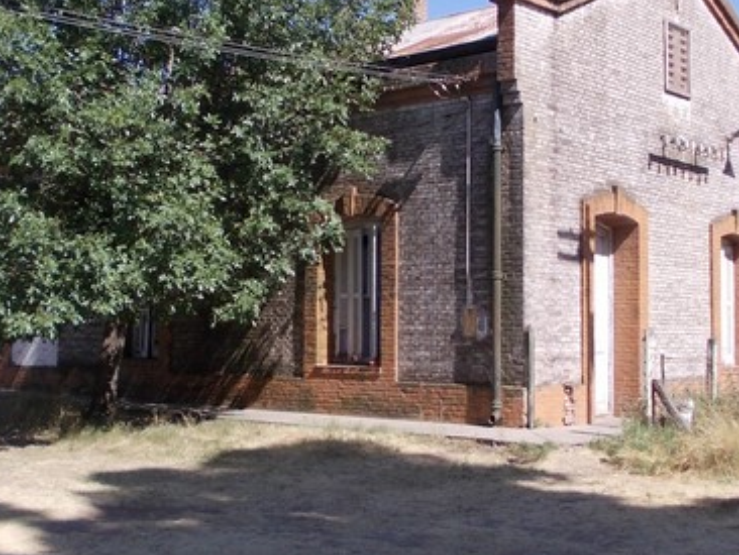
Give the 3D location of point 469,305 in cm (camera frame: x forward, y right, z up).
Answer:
(1458, 134, -38)

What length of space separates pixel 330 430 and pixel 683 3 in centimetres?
960

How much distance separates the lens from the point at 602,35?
16010 millimetres

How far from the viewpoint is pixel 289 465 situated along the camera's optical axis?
12191 mm

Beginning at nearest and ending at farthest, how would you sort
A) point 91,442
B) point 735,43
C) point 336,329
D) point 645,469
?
point 645,469
point 91,442
point 336,329
point 735,43

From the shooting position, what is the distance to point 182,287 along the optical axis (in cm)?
1303

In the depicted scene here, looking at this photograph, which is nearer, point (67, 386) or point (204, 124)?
point (204, 124)

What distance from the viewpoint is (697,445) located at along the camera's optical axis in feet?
36.9

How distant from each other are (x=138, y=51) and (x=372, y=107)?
12.0ft

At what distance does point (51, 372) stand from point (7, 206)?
31.9ft

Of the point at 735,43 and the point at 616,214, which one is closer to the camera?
the point at 616,214

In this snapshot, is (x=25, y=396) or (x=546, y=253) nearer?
(x=546, y=253)

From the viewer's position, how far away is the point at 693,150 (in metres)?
18.0

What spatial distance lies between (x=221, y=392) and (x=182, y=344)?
131 centimetres

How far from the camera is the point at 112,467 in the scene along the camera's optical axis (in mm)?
12125

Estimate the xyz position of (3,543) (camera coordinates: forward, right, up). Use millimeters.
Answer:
(8016, -2766, -2010)

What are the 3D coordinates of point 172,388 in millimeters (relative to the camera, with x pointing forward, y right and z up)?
(18458, -3408, -1917)

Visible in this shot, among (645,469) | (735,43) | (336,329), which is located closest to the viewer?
(645,469)

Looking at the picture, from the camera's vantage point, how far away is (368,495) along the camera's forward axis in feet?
34.4

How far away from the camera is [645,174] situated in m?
16.9

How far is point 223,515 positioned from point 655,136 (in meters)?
10.6

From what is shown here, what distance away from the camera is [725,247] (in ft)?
64.3

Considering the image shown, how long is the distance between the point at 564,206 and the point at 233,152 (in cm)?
466
